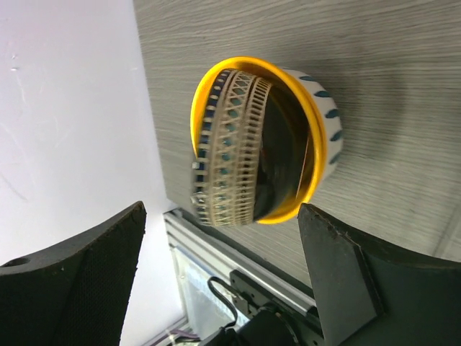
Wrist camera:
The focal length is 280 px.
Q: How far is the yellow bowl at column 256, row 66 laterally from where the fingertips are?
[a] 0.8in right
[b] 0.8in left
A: [a] 0.8in right
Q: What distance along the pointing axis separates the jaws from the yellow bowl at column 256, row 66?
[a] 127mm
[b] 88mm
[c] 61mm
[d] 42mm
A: [b] 88mm
